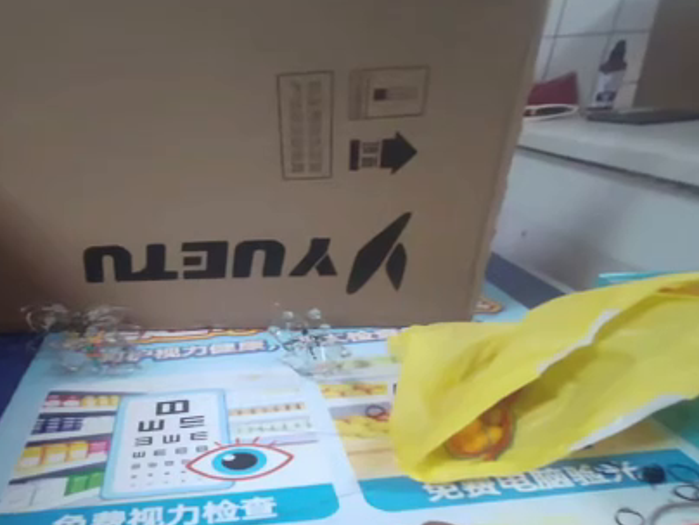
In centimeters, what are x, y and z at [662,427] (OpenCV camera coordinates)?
(25.5, 18.2, 46.4)

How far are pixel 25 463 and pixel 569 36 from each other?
1248mm

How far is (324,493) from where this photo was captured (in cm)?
36.3

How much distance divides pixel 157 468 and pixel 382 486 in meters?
0.179

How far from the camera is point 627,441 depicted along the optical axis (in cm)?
44.8

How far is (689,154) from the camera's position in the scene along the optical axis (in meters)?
0.704

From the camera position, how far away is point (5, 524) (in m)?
0.309

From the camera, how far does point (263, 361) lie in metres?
0.563

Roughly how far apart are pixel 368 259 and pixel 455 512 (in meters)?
0.352

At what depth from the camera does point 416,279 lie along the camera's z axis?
62.4cm

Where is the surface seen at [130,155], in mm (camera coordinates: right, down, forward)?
(-208, -129, 540)

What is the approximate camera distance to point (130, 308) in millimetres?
631

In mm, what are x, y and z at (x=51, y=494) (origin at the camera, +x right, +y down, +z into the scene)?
(-226, 229, 344)

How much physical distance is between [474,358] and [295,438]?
0.183 metres

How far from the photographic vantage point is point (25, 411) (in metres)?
0.457

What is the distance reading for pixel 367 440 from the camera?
426mm

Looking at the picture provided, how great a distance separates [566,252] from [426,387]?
55.1 cm
